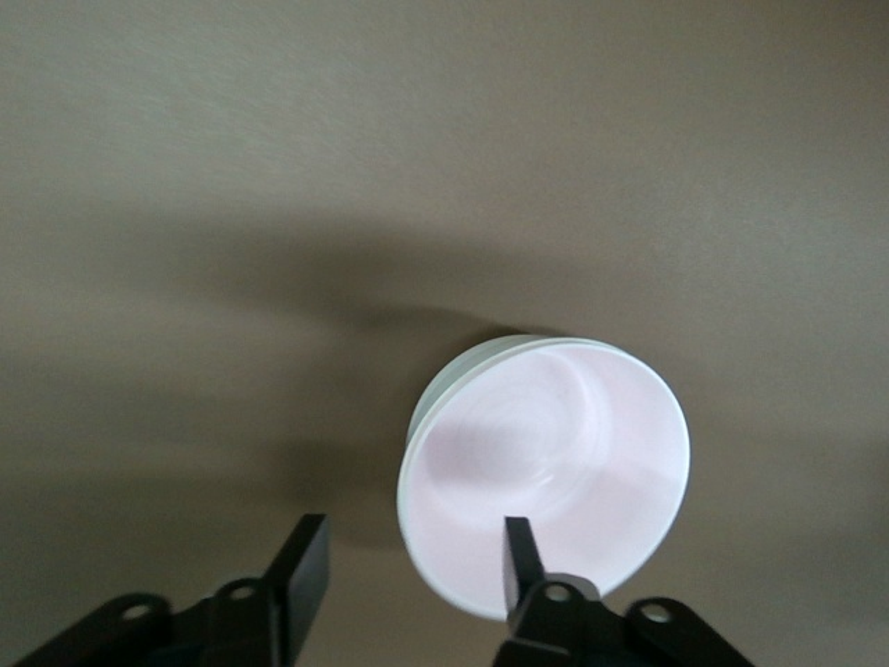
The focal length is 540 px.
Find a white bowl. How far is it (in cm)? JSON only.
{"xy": [557, 431], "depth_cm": 25.6}
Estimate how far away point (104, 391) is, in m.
0.211
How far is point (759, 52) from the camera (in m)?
0.232
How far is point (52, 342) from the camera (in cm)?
20.0
